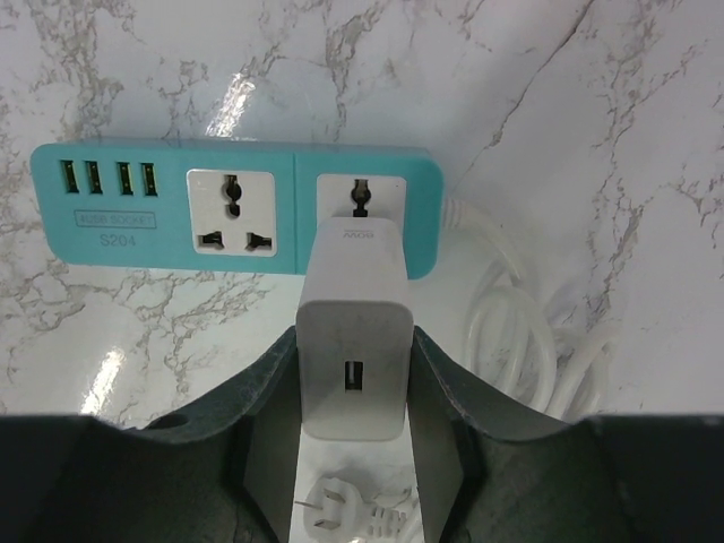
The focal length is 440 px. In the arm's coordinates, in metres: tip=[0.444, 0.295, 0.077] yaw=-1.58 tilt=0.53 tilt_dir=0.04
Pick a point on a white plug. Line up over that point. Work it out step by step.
White plug: pixel (355, 325)
Going straight down, the gripper lands at: (354, 334)
Gap right in the image ≈ 0.001 m
Gap up in the image ≈ 0.016 m
Image right, in the arm's axes = (cos(yaw), sin(yaw)) = (cos(-1.58), sin(-1.58)) = (-0.009, -1.000)
Image up, in the arm's axes = (-sin(yaw), cos(yaw)) = (1.000, -0.009)
Move = gap right * image right + gap up * image up = 0.001 * (-0.009, -1.000) + 0.016 * (1.000, -0.009) = (0.016, -0.001) m
Goal = tip + move = (0.444, 0.295) + (0.016, -0.001) = (0.460, 0.294) m
Length of the move = sqrt(0.016^2 + (-0.001)^2) = 0.016 m
Lined up already (within 0.02 m)? 0.016 < 0.02, so yes
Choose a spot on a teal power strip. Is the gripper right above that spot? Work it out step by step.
Teal power strip: pixel (117, 206)
Going straight down, the gripper lands at: (354, 334)
Gap right in the image ≈ -0.094 m
Gap up in the image ≈ 0.037 m
Image right, in the arm's axes = (cos(yaw), sin(yaw)) = (cos(-1.58), sin(-1.58)) = (-0.009, -1.000)
Image up, in the arm's axes = (-sin(yaw), cos(yaw)) = (1.000, -0.009)
Move = gap right * image right + gap up * image up = -0.094 * (-0.009, -1.000) + 0.037 * (1.000, -0.009) = (0.038, 0.094) m
Goal = tip + move = (0.444, 0.295) + (0.038, 0.094) = (0.482, 0.389) m
Length of the move = sqrt(0.038^2 + 0.094^2) = 0.101 m
Lined up (within 0.02 m)? 0.101 >= 0.02, so no
